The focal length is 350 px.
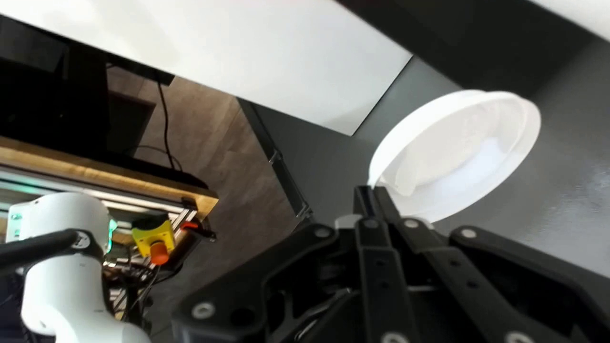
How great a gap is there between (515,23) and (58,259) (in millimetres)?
784

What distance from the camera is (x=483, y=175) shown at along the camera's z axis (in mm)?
202

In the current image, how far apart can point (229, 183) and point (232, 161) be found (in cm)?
18.2

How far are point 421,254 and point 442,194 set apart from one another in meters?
0.116

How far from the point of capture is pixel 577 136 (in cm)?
55.6

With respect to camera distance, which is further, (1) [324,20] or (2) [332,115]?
(2) [332,115]

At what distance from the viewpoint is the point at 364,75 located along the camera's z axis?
2.632ft

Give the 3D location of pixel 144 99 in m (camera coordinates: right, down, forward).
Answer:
(-0.746, -0.339, 1.598)

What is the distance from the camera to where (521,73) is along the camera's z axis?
512mm

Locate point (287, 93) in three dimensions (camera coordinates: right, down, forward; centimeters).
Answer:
(-4.3, -17.1, 75.0)

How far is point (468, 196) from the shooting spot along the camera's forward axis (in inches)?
8.12

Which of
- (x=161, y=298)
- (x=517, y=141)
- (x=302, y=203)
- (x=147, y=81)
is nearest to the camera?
(x=517, y=141)

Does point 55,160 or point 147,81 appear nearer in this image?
point 55,160

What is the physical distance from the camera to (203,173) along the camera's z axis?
2053mm

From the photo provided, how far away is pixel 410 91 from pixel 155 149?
137.5 centimetres

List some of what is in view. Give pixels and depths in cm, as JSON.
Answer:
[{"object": "white lid", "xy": [457, 156], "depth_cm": 19.9}]

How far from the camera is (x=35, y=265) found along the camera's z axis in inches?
23.52

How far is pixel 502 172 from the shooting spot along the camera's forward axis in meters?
0.198
